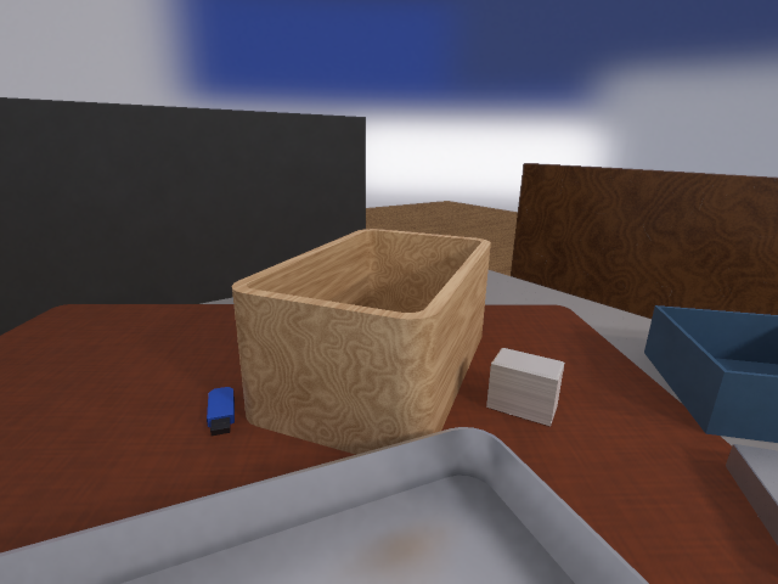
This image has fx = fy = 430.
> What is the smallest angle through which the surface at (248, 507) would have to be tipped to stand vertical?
0°
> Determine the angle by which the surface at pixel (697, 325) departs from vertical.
0°
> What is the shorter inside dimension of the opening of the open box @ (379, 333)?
11.9 centimetres
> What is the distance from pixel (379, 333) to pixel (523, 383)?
12.3 centimetres
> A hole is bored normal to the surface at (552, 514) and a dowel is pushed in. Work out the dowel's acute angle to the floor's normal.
90°
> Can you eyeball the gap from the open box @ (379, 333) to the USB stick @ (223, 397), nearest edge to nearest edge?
0.7 centimetres
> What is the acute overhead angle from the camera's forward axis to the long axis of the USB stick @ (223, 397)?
20°
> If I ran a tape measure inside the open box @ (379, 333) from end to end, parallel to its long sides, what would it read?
20.5 centimetres
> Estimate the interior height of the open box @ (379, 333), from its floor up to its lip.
8.7 centimetres
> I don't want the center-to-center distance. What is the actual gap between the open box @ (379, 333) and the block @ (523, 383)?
2.4 centimetres
